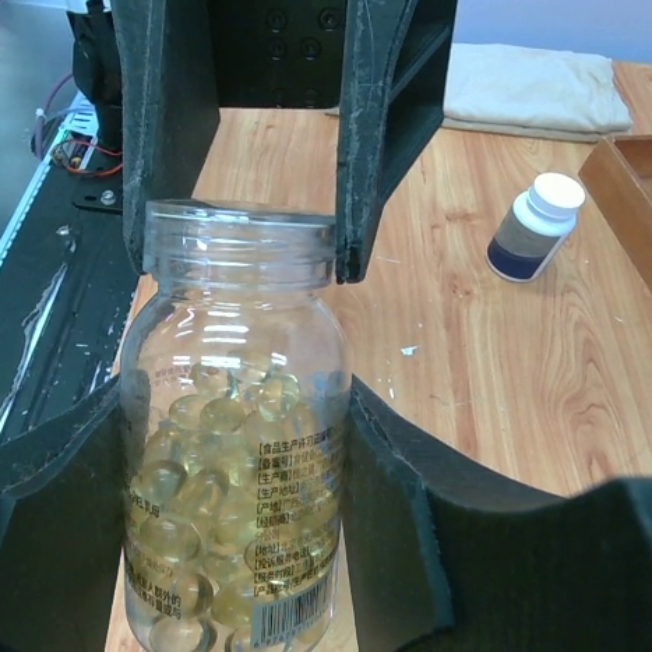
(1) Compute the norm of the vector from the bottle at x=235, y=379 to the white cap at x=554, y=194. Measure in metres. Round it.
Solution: Approximately 0.40 m.
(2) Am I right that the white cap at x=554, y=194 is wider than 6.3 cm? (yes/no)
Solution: no
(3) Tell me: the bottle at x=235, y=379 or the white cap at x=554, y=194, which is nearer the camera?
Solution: It looks like the bottle is nearer.
